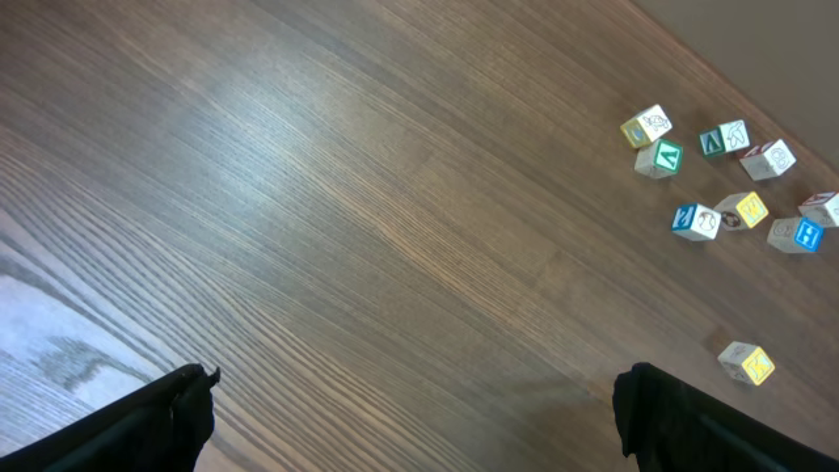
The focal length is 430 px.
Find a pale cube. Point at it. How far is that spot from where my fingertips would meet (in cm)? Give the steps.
Where the fingertips would meet: at (415, 387), depth ~ 9.5 cm
Pale cube: at (743, 359), depth ~ 44.2 cm
Ahead = object depth - fingertip depth = 44.2 - 9.5 = 34.7 cm
Right of the fingertips ~ 34.1 cm
Down from the fingertips ~ 9.5 cm
Straight-line distance = sqrt(ahead**2 + right**2 + down**2) = sqrt(34.7**2 + 34.1**2 + 9.5**2) = 49.6 cm
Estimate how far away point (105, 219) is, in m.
0.385
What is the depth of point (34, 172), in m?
0.380
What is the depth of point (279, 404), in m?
0.396
